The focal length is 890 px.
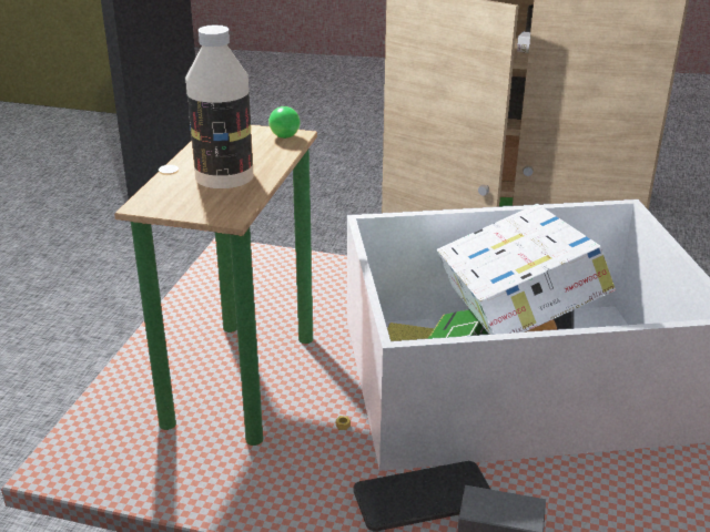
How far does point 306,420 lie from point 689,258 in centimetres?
50.2

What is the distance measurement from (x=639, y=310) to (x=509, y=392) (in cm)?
33.6

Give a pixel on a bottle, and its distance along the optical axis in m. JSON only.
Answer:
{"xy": [220, 113], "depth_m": 0.902}

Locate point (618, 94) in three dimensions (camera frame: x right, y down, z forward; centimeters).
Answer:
(64.1, -41.7, 216.0)

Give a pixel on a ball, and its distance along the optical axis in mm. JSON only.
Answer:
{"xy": [284, 122], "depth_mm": 1041}

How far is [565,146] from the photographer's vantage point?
7.373 feet

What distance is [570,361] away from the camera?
95.3cm

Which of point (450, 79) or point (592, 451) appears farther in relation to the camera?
point (450, 79)

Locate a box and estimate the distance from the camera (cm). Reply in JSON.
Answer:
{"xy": [526, 270], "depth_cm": 98.5}

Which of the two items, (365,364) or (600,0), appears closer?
(365,364)

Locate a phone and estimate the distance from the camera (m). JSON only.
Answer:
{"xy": [416, 494], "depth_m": 0.955}

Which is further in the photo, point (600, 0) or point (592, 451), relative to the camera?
point (600, 0)

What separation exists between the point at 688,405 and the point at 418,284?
1.267 feet

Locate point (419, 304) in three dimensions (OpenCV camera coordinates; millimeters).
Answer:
(91, 54, 1242)

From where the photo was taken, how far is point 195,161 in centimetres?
94.4

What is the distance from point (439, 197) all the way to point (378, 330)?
138.6 cm

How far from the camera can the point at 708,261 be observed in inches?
109.03

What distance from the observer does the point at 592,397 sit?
0.982 metres

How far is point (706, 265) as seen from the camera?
2746 mm

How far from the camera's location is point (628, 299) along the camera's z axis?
1.240 meters

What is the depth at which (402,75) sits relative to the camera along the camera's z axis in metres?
2.200
